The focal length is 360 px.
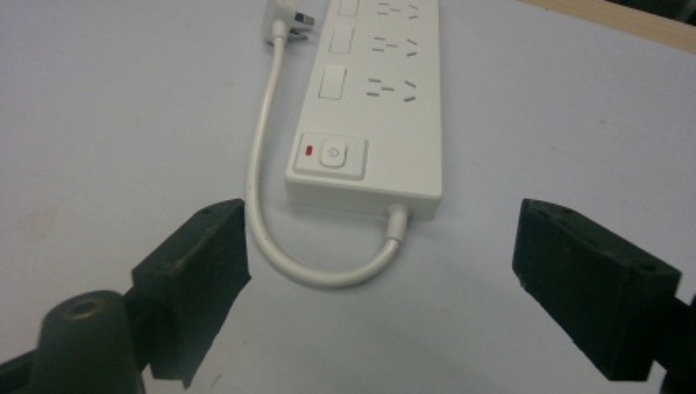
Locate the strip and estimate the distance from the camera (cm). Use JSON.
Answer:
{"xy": [373, 105], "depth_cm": 21.8}

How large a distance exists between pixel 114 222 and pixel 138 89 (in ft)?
0.350

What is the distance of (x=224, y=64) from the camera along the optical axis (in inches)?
10.56

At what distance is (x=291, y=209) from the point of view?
0.678ft

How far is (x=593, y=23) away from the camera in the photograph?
0.312 meters

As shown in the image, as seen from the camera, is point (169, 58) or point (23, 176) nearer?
point (23, 176)

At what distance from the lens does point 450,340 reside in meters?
0.174

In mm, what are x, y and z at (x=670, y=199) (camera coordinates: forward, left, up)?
(223, -203, -2)

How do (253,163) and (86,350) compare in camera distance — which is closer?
(86,350)

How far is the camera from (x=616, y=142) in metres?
0.244

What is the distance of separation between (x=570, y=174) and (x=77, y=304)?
255 mm

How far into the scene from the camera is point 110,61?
264 mm

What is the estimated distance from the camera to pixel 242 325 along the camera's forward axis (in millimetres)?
173

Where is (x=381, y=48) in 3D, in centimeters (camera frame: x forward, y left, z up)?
(24.7, -2.4, 10.3)

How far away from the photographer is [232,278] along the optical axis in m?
0.087

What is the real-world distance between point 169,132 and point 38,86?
0.352ft

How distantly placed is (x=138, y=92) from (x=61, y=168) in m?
0.071
